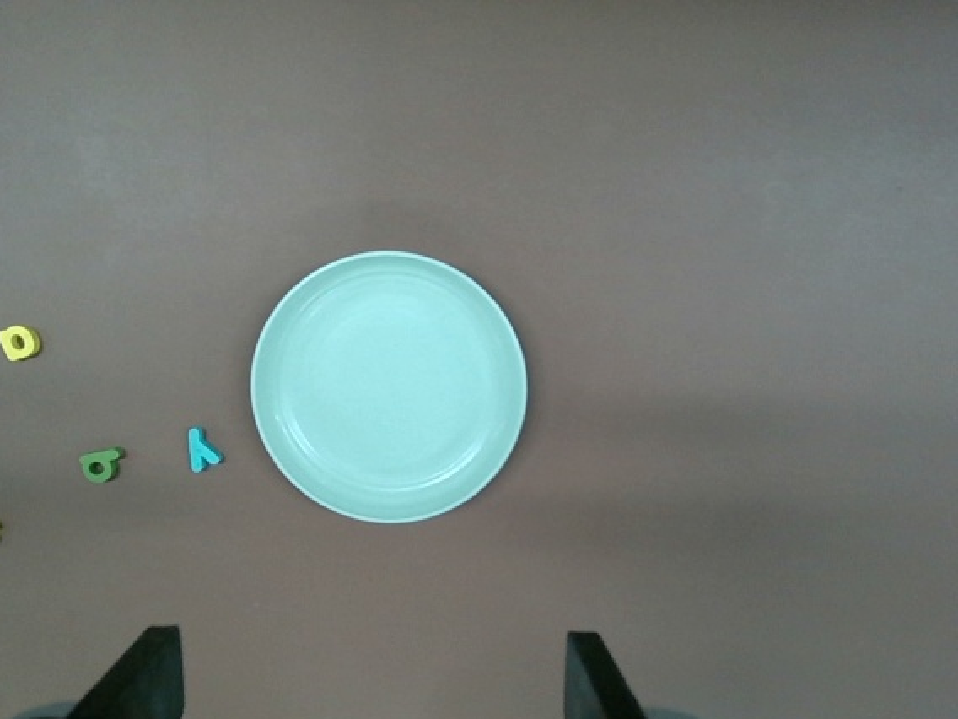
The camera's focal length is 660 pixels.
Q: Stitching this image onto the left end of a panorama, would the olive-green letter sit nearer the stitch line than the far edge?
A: no
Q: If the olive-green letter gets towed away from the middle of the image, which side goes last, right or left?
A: right
